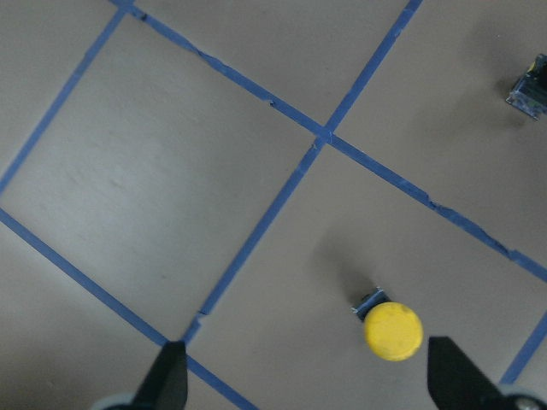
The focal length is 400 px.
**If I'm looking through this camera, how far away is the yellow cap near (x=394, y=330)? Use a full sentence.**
Relative to the camera, the yellow cap near (x=394, y=330) sits at a depth of 28.0 centimeters.

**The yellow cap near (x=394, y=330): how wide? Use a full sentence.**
The breadth of the yellow cap near (x=394, y=330) is about 4.0 centimeters.

